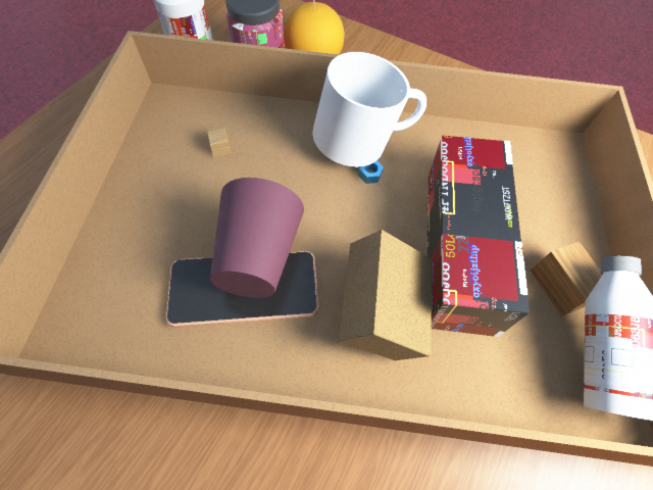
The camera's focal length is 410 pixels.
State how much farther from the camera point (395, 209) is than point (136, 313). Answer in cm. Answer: roughly 6.9 cm
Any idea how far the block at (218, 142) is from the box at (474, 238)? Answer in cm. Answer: roughly 31.1 cm
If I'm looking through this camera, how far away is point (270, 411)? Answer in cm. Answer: roughly 36.8 cm
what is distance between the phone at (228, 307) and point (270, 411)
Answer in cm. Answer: roughly 10.7 cm
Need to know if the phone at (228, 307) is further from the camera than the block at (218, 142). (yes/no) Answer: no
